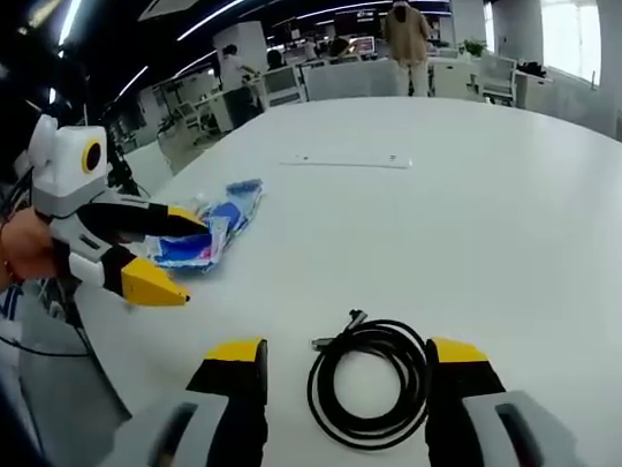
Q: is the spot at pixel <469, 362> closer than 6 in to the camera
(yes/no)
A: Yes
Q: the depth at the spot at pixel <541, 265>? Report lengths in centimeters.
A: 20.0 cm from the camera.
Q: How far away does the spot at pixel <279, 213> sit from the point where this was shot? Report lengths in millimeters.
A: Its depth is about 411 mm.
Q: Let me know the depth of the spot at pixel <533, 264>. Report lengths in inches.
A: 8.1 in or so.
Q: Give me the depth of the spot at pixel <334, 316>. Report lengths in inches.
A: Depth: 9.8 in.
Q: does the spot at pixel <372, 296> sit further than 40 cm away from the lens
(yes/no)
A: No
